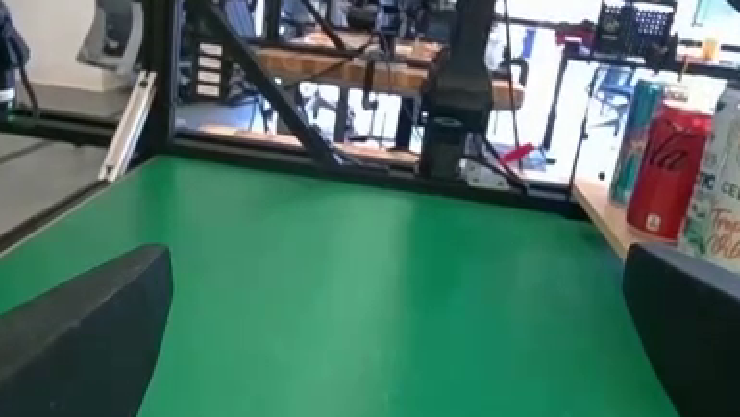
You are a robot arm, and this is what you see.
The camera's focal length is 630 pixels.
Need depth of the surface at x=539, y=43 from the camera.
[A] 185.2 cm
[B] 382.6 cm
[B] 382.6 cm
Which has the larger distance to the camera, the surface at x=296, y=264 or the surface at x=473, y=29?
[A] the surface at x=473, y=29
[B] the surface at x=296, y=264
[A] the surface at x=473, y=29
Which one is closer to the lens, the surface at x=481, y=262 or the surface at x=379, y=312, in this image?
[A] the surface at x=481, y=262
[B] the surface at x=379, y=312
[B] the surface at x=379, y=312
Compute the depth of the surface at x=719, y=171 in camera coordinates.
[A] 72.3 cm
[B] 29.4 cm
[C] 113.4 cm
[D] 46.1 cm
[D] 46.1 cm
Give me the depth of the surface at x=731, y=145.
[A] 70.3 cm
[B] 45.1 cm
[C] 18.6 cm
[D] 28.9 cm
[B] 45.1 cm
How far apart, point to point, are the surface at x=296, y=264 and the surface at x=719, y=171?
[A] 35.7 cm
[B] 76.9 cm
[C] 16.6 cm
[A] 35.7 cm
